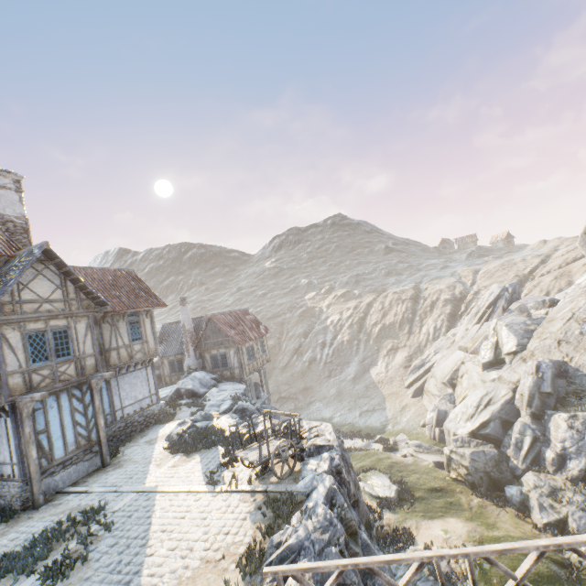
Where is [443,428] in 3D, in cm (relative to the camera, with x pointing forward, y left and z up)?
(2653, -1364, -1231)

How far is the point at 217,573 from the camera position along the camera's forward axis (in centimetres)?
651

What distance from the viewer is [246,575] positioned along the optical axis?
20.7 feet

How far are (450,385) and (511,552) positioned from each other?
2963 centimetres

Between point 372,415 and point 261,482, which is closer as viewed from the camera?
point 261,482

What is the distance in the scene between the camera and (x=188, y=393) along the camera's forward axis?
2155 centimetres

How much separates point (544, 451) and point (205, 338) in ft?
83.5

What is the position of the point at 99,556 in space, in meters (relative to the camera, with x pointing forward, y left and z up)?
(7.72, 5.10, -6.94)

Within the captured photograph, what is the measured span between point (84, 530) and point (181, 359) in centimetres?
1958

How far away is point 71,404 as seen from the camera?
41.6ft

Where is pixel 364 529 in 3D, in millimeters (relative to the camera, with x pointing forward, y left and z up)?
(9367, -2298, -7567)

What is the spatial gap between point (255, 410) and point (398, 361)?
31237 millimetres

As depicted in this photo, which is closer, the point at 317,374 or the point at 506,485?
the point at 506,485

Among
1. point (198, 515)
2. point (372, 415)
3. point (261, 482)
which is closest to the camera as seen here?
point (198, 515)

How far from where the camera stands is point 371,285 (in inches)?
2926

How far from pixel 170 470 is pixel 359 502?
288 inches

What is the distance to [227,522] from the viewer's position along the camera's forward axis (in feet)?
26.5

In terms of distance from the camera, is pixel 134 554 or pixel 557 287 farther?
pixel 557 287

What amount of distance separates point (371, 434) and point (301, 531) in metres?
27.1

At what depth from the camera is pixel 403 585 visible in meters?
4.57

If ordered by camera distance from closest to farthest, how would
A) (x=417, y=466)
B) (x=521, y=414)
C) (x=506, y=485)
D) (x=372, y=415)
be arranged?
(x=506, y=485) → (x=521, y=414) → (x=417, y=466) → (x=372, y=415)

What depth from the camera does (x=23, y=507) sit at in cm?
1062

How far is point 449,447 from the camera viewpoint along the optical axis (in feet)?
70.5
